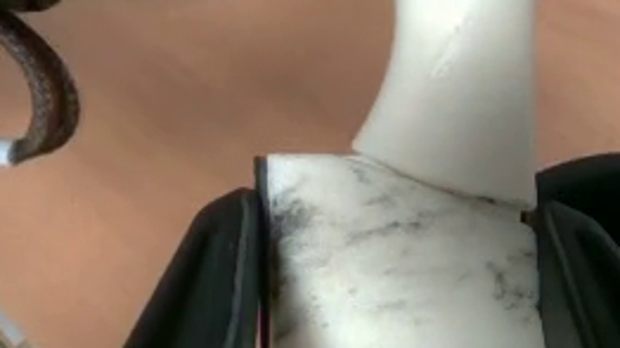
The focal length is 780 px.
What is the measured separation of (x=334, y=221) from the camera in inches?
4.75

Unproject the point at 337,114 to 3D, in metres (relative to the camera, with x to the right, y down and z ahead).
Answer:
(0.022, -0.045, 0.613)

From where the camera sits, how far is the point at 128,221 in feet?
1.804

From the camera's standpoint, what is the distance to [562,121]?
1.901ft

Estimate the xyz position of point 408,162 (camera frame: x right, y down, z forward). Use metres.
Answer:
(0.015, -0.002, 0.121)

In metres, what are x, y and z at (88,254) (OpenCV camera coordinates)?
(-0.151, 0.056, 0.531)

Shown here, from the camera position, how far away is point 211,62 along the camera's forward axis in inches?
26.36

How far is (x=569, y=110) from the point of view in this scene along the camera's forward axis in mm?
586

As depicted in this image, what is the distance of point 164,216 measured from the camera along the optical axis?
55.1 centimetres

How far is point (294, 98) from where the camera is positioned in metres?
0.630

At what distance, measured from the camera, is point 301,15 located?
2.333ft

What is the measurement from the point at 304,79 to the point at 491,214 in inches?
21.06

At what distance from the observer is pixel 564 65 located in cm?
62.0
